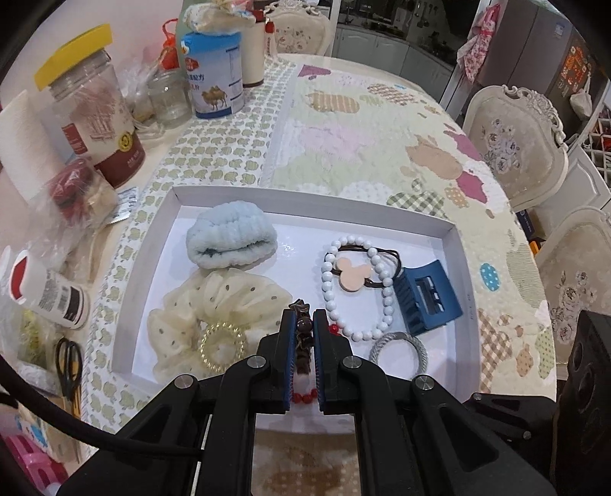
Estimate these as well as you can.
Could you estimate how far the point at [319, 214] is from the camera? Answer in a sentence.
The point at [319, 214] appears at a camera distance of 25.4 centimetres.
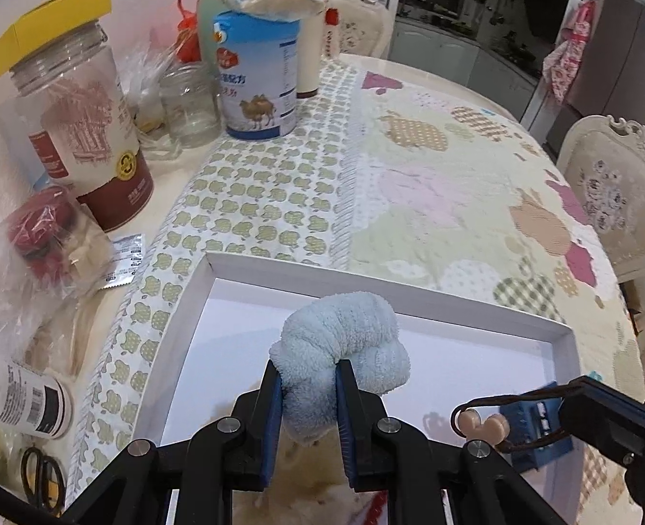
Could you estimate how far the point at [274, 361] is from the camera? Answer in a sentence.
The point at [274, 361] appears at a camera distance of 10.6 centimetres.
